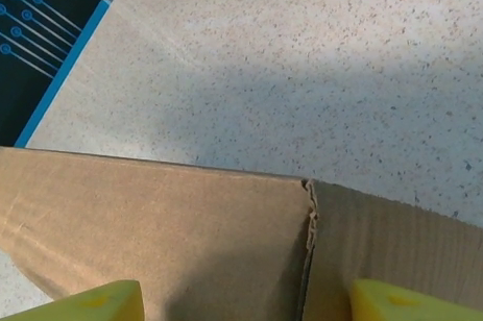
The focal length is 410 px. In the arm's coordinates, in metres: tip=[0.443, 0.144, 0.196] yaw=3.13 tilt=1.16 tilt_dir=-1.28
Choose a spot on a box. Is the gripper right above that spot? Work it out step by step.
Box: pixel (246, 260)
Where the gripper would land: (243, 300)
Error right in the picture ≈ 0.003 m
Error up in the picture ≈ 0.007 m
Picture right, in the arm's axes = (cos(yaw), sin(yaw)) = (cos(3.13), sin(3.13)) = (-1.000, 0.012)
Picture up, in the arm's axes = (-sin(yaw), cos(yaw)) = (-0.012, -1.000)
Move = error right * picture right + error up * picture up = 0.003 * (-1.000, 0.012) + 0.007 * (-0.012, -1.000) = (-0.003, -0.007) m
Goal = tip + move = (0.443, 0.144) + (-0.003, -0.007) = (0.440, 0.137) m
Length of the move = sqrt((-0.003)^2 + (-0.007)^2) = 0.008 m
Lined up (within 0.02 m)? 0.008 < 0.02, so yes
